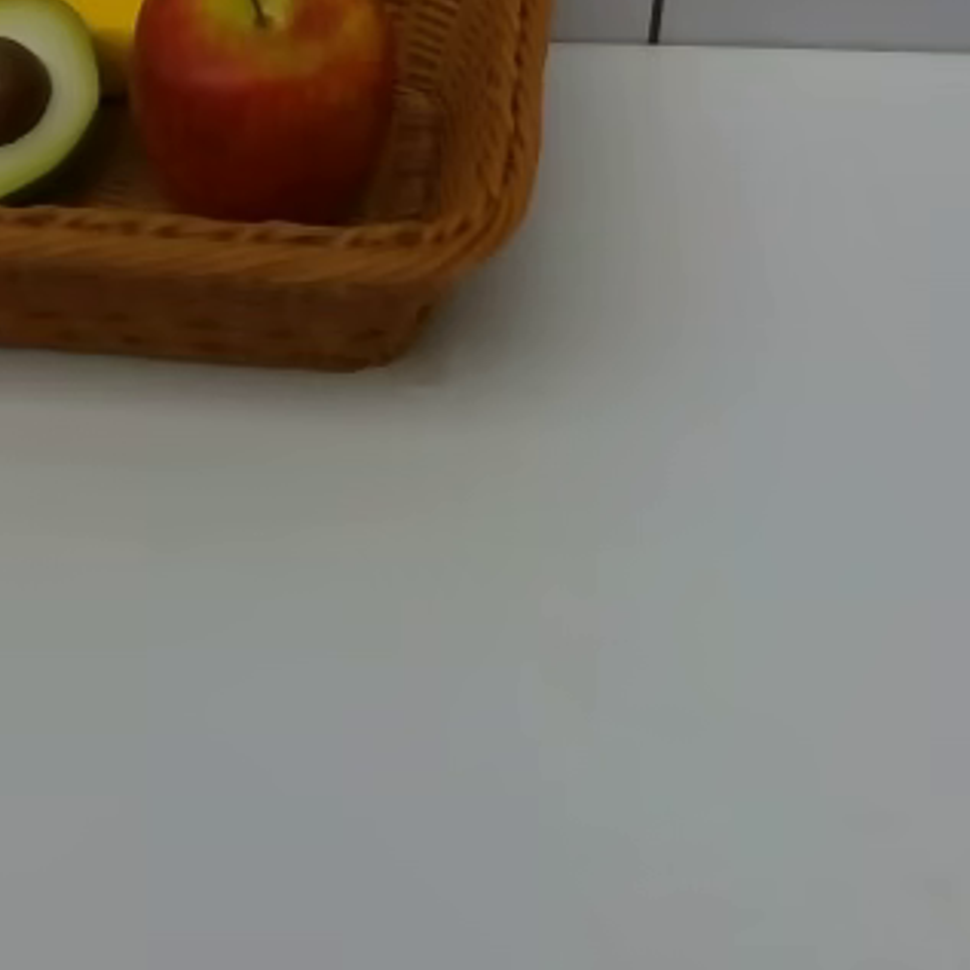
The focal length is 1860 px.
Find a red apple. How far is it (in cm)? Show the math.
Pixel: (264, 47)
Opposite edges: (132, 77), (392, 88)
Size in pixels = √((392 − 132)² + (88 − 77)²) = 260 px
True size ≈ 7.8 cm
Distance = focal length × true size ÷ size in pixels = 1860 × 7.8 ÷ 260 = 55.8 cm
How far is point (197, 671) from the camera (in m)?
0.494
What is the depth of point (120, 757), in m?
0.474
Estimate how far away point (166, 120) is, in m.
0.559
